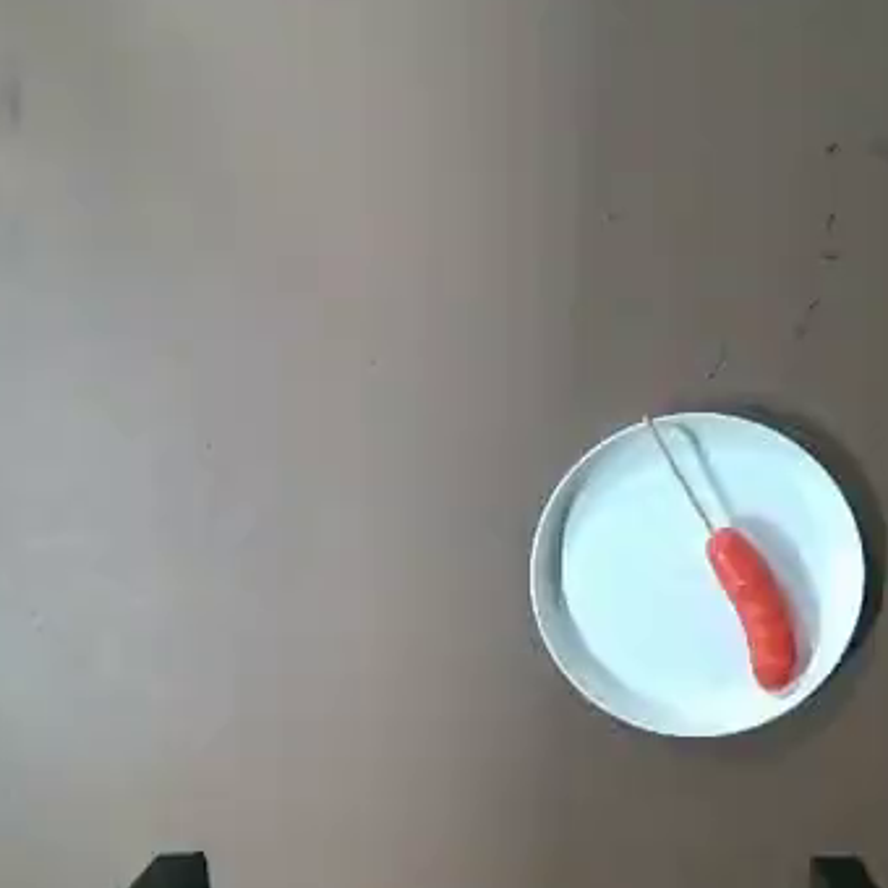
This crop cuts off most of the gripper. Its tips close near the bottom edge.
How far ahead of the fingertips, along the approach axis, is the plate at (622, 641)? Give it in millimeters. 420 millimeters
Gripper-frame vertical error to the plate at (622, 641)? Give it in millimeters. down 69 millimeters
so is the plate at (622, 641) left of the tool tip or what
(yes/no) no
